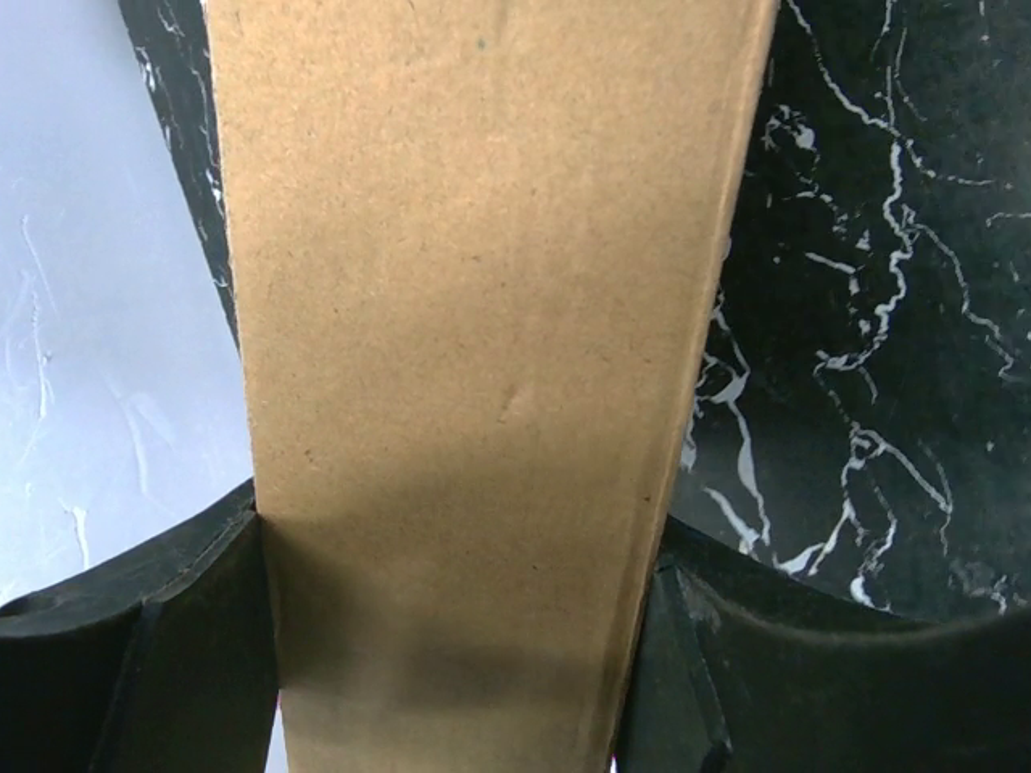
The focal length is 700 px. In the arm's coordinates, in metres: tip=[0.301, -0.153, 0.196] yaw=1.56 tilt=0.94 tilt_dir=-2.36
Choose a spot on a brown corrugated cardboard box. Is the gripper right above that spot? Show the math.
Brown corrugated cardboard box: at (484, 148)
Going straight down, the gripper lands at: (759, 349)
Error right in the image ~ 0.047 m, after correcting for the viewing angle (in raw pixels, the point is left of the landing spot)
Error up in the image ~ 0.063 m
Image right, in the arm's axes = (cos(yaw), sin(yaw)) = (cos(1.56), sin(1.56)) = (0.011, 1.000)
Image up, in the arm's axes = (-sin(yaw), cos(yaw)) = (-1.000, 0.011)
Move = error right * image right + error up * image up = 0.047 * (0.011, 1.000) + 0.063 * (-1.000, 0.011) = (-0.062, 0.048) m
New position = tip + move = (0.301, -0.153) + (-0.062, 0.048) = (0.239, -0.105) m
Distance to move = sqrt((-0.062)**2 + 0.048**2) = 0.078 m
Lined up (within 0.02 m)? 0.078 >= 0.02, so no
